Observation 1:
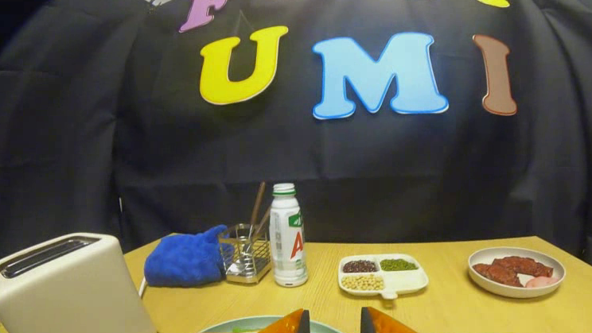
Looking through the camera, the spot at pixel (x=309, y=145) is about 28 inches away.
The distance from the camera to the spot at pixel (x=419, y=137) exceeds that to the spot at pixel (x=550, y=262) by 13 inches.
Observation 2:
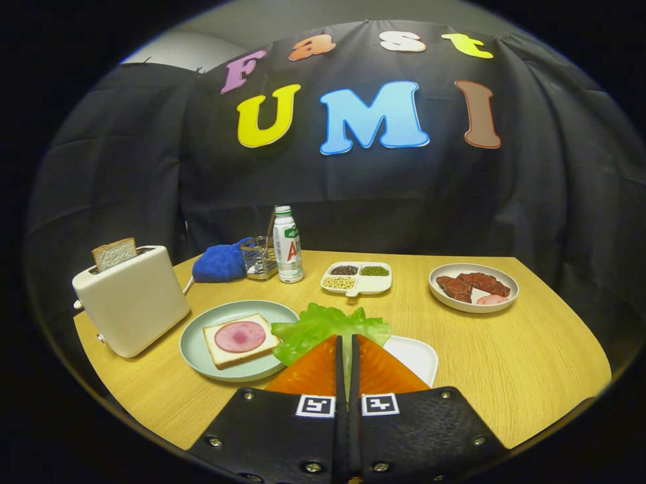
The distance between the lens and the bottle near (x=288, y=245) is 21 inches.
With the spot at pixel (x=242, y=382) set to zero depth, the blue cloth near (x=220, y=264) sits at 14 inches.
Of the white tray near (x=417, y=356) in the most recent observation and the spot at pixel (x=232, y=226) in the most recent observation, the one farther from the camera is the spot at pixel (x=232, y=226) in the most recent observation.
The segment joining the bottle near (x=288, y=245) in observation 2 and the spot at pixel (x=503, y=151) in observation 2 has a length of 30 inches.
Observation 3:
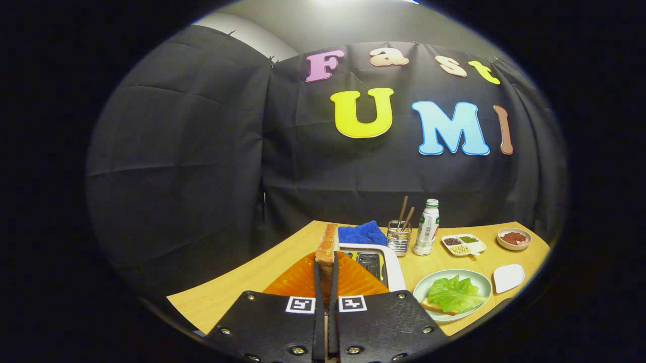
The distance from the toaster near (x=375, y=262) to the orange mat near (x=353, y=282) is 5 inches.
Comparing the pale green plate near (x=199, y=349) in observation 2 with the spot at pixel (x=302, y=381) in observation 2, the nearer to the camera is the spot at pixel (x=302, y=381) in observation 2.
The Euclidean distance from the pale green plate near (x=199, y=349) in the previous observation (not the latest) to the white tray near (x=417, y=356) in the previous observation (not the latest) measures 13 inches.
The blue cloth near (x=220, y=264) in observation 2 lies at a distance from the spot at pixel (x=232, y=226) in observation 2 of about 16 inches.
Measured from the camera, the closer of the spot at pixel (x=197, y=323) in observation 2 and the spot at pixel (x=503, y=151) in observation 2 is the spot at pixel (x=197, y=323) in observation 2.
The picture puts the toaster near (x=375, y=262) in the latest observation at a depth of 8 inches.
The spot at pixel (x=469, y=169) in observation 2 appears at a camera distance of 21 inches.
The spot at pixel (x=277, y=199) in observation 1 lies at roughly 18 inches from the camera.
